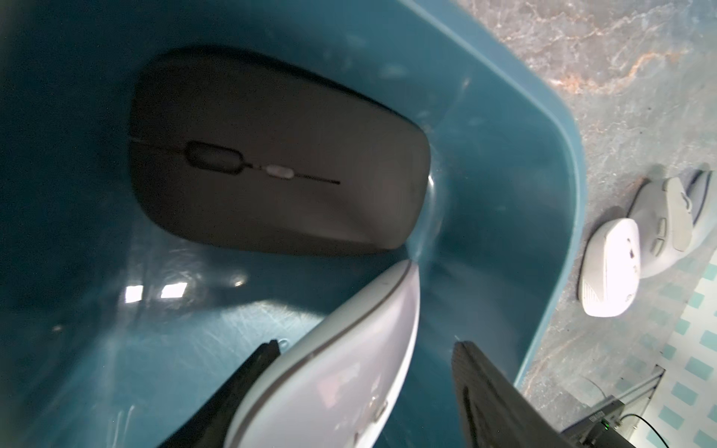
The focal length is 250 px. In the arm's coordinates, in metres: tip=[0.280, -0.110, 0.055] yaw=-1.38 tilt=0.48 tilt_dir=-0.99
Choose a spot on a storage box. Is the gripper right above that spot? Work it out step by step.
Storage box: pixel (562, 174)
Going straight down, the gripper lands at: (331, 304)
Offset right in the image ≈ 0.062 m
Offset up in the image ≈ 0.064 m
Image right, in the arm's axes = (cos(yaw), sin(yaw)) = (cos(-1.38), sin(-1.38)) = (0.190, -0.982)
Image up, in the arm's axes = (-sin(yaw), cos(yaw)) = (0.982, 0.190)
Move = offset right × image right + offset up × image up = 0.062 × (0.190, -0.982) + 0.064 × (0.982, 0.190) = (0.075, -0.049) m
Goal = tip + move = (0.280, -0.110) + (0.075, -0.049) = (0.355, -0.159) m
Length of the move = √(0.075² + (-0.049)²) = 0.090 m
Lined up (within 0.02 m)? 0.090 ≥ 0.02, so no
